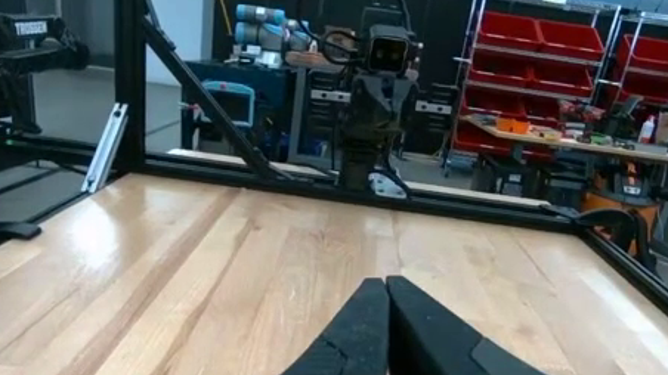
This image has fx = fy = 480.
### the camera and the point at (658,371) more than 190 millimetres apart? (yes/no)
Yes.

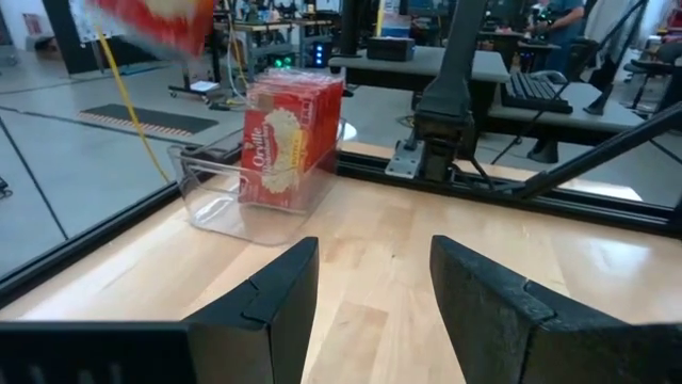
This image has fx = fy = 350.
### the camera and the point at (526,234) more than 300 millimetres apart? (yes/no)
Yes.

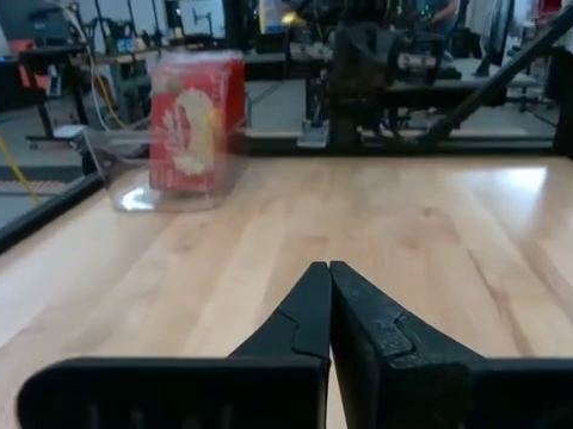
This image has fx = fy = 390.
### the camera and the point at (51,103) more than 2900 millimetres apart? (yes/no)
Yes.

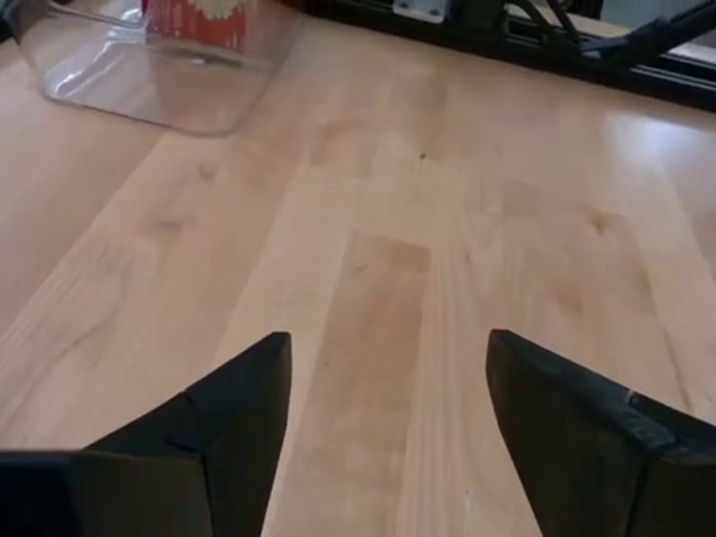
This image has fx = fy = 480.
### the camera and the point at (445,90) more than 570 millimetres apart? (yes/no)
No.

